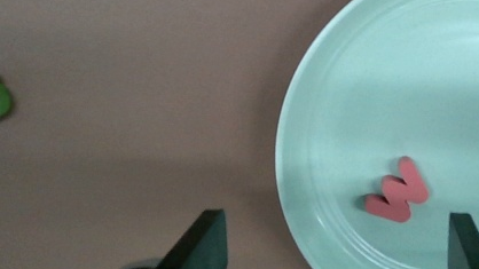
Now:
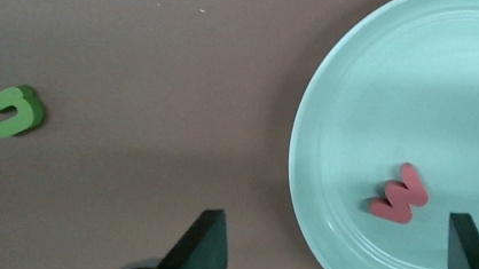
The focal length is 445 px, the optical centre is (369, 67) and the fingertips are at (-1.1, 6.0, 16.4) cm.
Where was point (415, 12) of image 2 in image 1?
out of view
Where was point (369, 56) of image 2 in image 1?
[364, 40]
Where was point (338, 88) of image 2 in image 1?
[330, 74]
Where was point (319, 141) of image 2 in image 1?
[309, 131]
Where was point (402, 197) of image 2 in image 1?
[400, 194]
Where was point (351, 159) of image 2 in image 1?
[345, 151]
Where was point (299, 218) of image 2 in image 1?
[287, 215]
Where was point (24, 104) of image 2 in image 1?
out of view
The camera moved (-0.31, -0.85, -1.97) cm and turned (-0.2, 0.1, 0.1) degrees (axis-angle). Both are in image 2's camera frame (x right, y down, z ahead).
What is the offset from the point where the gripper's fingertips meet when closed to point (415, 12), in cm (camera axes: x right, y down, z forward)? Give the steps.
Same point in image 1: out of view, so can't triangulate
Estimated depth ≈ 23.8 cm
Right of the camera = (x − centre x) × depth ÷ focal length = (415 − 369) × 23.8 ÷ 445 = 2.5 cm
Down from the camera = (y − centre y) × depth ÷ focal length = (12 − 67) × 23.8 ÷ 445 = -2.9 cm
From the fingertips = (right, down, depth) − fingertips = (2.5, -2.9, 23.8) − (-1.1, 6.0, 16.4) = (3.6, -8.9, 7.4) cm
If I closed now, would that point be between the fingertips? no
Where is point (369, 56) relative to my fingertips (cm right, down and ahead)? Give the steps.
Same point in image 1: (364, 40)
Lens distortion: small
Without the rotation = (364, 40) rotated by (0.2, -0.1, -0.1) degrees = (363, 38)
Disparity in y = 38 − 56 = -18 px
Pixels from centre = 38 − 67 = -29 px
Depth = (focal length × move down − pixels from centre × move ahead) ÷ disparity = (445 × (-0.85) − (-29) × (-1.97)) ÷ (-18) = (-378.25 − 57.13) ÷ (-18) = -435.38 ÷ (-18) = 24.2 cm
Right of the camera = (x − centre x) × depth ÷ focal length = (369 − 369) × 24.2 ÷ 445 = 0.0 cm
Down from the camera = (y − centre y) × depth ÷ focal length = (56 − 67) × 24.2 ÷ 445 = -0.6 cm
From the fingertips = (right, down, depth) − fingertips = (0.0, -0.6, 24.2) − (-1.1, 6.0, 16.4) = (1.1, -6.6, 7.8) cm
If I closed now, would that point be between the fingertips? no
